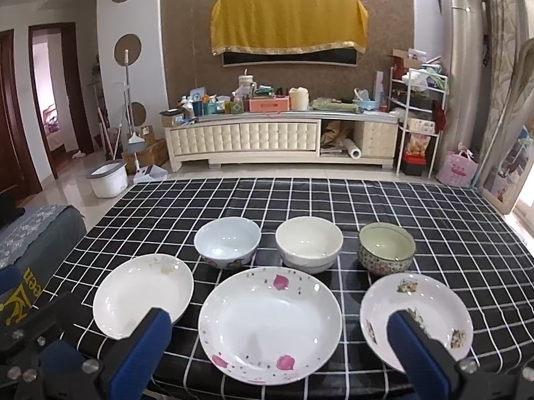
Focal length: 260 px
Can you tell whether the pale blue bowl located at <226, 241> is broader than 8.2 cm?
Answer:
yes
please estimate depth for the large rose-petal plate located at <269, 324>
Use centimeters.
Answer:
33.2 cm
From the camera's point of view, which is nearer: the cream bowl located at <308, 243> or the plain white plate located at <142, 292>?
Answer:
the plain white plate
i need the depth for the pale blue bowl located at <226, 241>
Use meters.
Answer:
0.443 m
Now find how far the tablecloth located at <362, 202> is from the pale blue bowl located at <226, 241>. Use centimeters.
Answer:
33.8 cm
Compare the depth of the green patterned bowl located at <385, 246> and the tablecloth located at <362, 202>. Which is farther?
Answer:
the tablecloth
